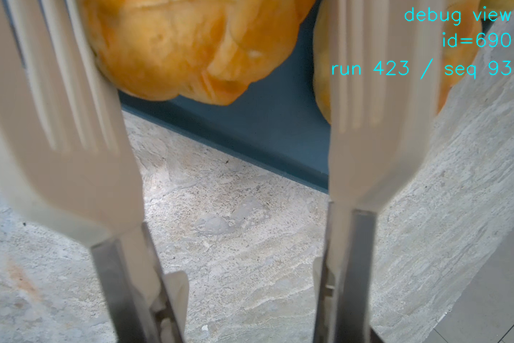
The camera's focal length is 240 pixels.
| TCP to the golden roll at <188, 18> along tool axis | 17 mm |
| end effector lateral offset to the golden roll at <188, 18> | left by 15 mm |
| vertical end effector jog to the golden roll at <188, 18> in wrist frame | up by 91 mm |
